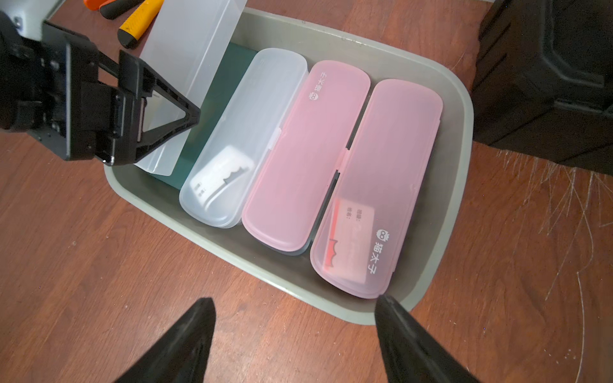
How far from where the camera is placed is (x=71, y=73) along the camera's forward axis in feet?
0.41

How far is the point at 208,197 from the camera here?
0.790 ft

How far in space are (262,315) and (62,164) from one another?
13.81 inches

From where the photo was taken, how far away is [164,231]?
0.27m

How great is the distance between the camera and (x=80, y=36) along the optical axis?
13.0 centimetres

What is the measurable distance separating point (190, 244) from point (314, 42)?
27.4cm

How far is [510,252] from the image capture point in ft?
0.77

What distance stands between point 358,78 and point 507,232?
9.19 inches

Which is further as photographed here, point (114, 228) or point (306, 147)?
point (114, 228)

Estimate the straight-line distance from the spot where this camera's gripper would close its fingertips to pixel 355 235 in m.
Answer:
0.12

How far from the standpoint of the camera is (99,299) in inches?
10.05

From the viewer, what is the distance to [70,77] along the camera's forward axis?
127 millimetres

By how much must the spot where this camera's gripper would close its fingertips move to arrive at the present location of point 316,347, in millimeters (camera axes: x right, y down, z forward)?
(17, 103, 129)

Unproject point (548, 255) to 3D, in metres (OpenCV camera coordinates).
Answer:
(0.269, 0.066, 0.232)

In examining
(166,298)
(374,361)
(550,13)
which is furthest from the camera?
(166,298)

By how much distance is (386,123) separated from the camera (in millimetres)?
230

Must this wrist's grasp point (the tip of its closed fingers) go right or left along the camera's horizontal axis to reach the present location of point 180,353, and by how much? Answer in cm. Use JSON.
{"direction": "left", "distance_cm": 3.7}

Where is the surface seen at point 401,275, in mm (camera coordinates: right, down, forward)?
(89, 70, 189)

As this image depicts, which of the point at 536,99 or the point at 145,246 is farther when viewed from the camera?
the point at 145,246

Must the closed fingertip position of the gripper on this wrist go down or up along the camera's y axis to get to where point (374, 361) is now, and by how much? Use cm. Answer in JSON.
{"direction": "down", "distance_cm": 11.1}

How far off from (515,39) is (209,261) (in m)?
0.37

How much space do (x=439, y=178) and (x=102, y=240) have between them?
0.40m

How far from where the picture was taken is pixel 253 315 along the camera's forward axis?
0.24m

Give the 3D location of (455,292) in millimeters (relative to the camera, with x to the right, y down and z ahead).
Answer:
(165, 102, 229)

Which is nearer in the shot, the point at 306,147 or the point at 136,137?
the point at 136,137

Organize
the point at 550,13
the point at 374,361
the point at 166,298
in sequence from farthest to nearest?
the point at 166,298 > the point at 374,361 > the point at 550,13

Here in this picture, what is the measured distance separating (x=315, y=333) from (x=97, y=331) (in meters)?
0.25
